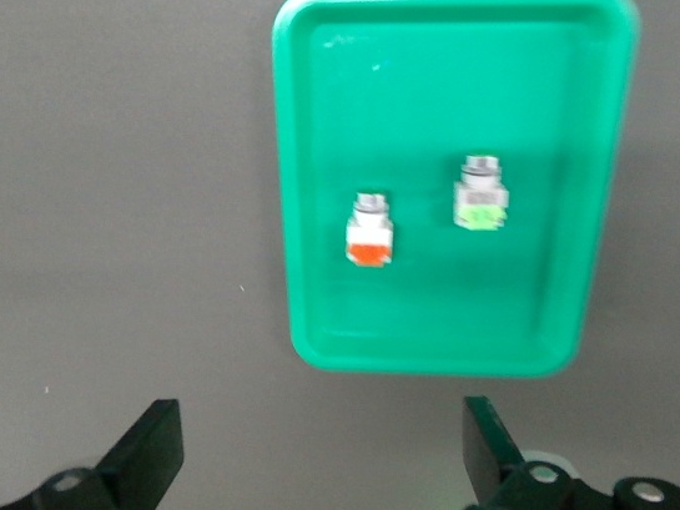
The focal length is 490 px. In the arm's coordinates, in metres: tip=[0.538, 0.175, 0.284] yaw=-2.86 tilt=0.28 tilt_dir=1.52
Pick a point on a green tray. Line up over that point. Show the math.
Green tray: pixel (402, 80)
Spot straight below the gripper: (369, 215)
Error right in the image ≈ 0.026 m
Error up in the image ≈ 0.107 m
Image right, in the arm's axes = (cos(yaw), sin(yaw)) = (cos(-2.86), sin(-2.86)) = (-0.961, -0.278)
Image up, in the arm's axes = (-sin(yaw), cos(yaw)) = (0.278, -0.961)
Move = error right * image right + error up * image up = 0.026 * (-0.961, -0.278) + 0.107 * (0.278, -0.961) = (0.005, -0.110) m
Target = tip + move = (0.538, 0.175) + (0.005, -0.110) = (0.543, 0.065) m
Distance to move = sqrt(0.005^2 + (-0.110)^2) = 0.110 m
Already lined up (within 0.02 m)? 0.110 >= 0.02, so no
